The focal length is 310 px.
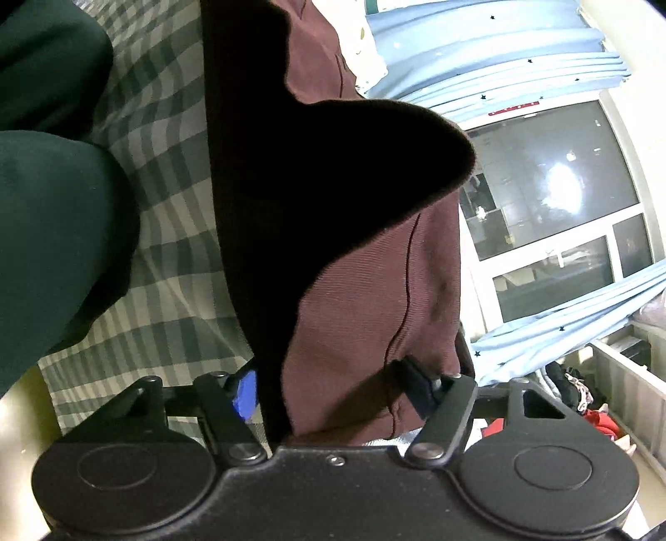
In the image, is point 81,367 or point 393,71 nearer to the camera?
point 81,367

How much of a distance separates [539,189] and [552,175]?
0.144 meters

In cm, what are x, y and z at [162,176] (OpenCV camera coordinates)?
(-11.9, -7.5, 17.8)

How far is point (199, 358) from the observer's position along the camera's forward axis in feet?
0.641

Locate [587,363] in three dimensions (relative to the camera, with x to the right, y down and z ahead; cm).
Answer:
(148.3, 45.7, 135.7)

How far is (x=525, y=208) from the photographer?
60.13 inches

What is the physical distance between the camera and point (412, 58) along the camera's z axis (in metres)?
1.380

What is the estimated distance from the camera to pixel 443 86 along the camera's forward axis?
1.277 m

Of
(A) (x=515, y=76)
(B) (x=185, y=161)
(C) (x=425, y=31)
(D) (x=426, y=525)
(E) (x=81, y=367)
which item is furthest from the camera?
(C) (x=425, y=31)

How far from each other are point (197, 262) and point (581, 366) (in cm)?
201.0

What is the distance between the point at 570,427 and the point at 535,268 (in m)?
1.818

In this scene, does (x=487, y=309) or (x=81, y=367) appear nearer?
(x=81, y=367)

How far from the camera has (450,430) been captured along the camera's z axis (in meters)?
0.063

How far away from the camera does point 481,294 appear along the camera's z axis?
1.542 m

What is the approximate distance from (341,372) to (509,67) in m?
1.841

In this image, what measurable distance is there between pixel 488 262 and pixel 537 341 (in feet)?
1.741

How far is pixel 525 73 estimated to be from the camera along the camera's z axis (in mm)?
1138

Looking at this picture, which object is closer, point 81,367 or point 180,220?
point 180,220

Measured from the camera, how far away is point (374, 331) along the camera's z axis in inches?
5.10

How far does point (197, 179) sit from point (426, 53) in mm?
1825

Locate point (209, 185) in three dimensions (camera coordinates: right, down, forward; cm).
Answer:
(-7.7, -6.1, 16.9)

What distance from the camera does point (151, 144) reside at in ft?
0.575

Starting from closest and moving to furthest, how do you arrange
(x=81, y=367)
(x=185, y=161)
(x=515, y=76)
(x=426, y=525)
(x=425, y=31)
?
(x=426, y=525) < (x=185, y=161) < (x=81, y=367) < (x=515, y=76) < (x=425, y=31)
